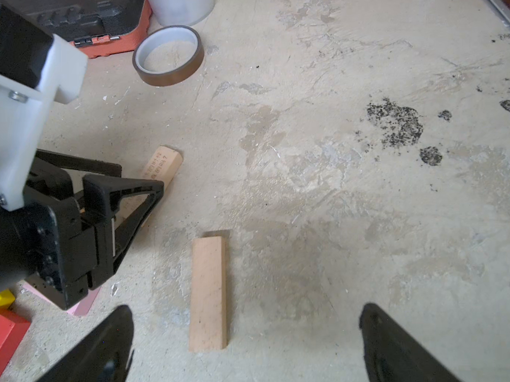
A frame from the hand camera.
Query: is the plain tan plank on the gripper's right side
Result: no
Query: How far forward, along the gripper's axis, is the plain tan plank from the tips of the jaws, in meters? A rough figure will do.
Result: 0.07
